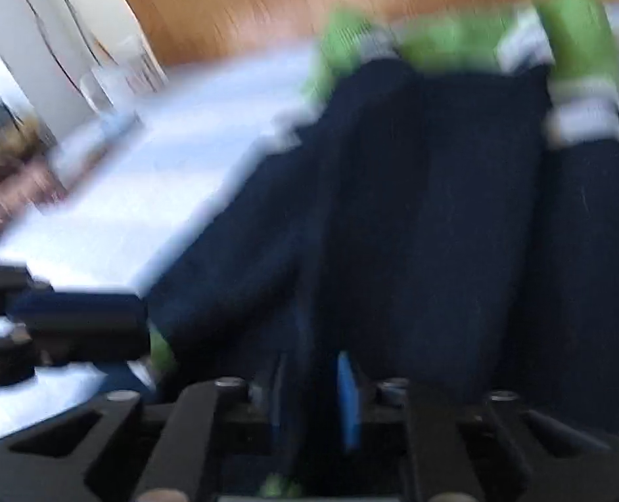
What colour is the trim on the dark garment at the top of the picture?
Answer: The trim is bright green and white.
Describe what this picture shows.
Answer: A blurry close view shows a dark navy garment or cloth with green and white trim lying on a pale surface, with black gripper parts along the bottom edge.
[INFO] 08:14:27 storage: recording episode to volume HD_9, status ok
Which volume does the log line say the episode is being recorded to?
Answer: The episode is being recorded to volume HD_9.
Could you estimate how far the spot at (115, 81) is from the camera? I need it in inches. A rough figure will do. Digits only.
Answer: 25
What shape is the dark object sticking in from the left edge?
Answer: Roughly a rounded rectangle
